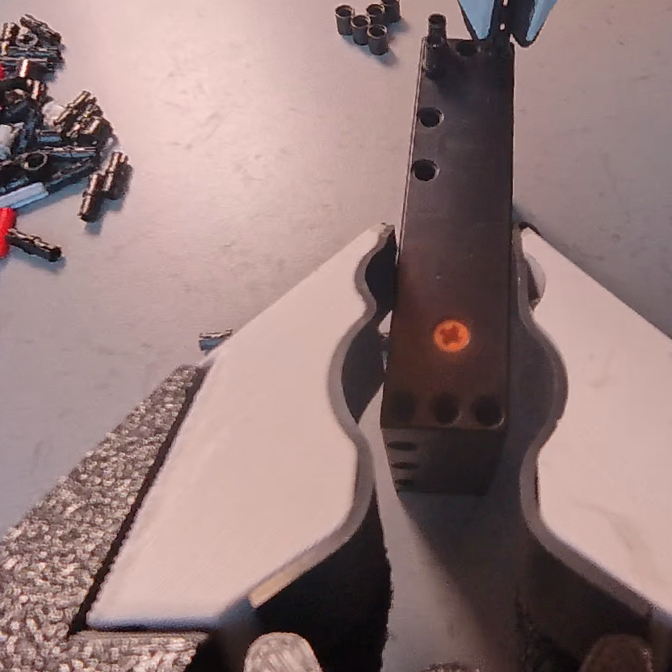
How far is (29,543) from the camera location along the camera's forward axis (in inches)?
3.13

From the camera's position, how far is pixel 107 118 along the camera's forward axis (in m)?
0.239

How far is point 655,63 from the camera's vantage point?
0.221 meters

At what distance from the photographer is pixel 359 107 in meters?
0.229

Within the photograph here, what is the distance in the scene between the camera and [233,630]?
68 mm

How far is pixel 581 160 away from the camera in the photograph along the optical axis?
207 millimetres
